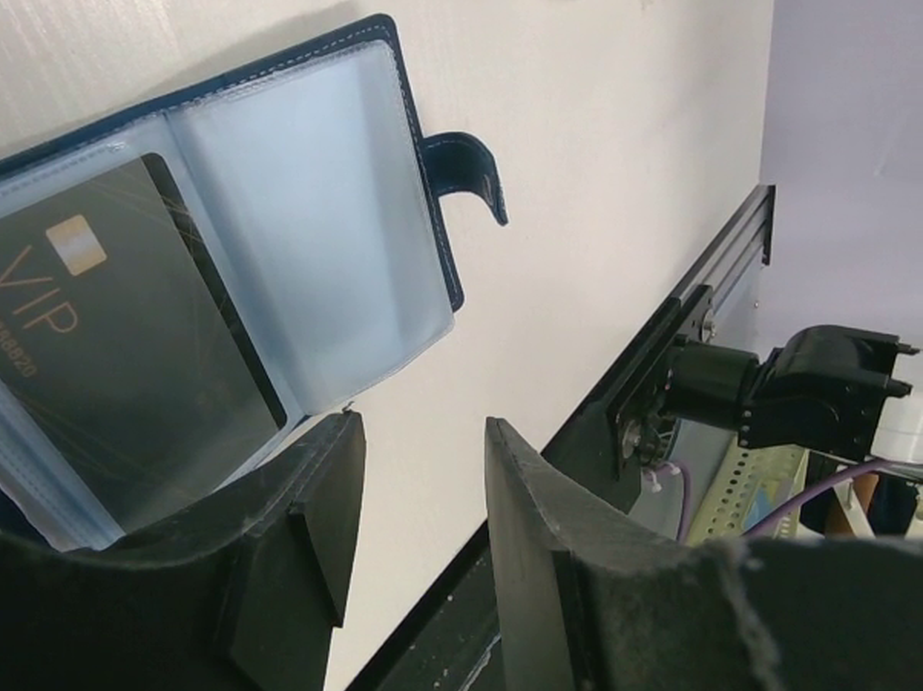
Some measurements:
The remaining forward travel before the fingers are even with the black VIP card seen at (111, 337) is 7 mm.
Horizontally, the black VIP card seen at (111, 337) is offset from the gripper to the left.
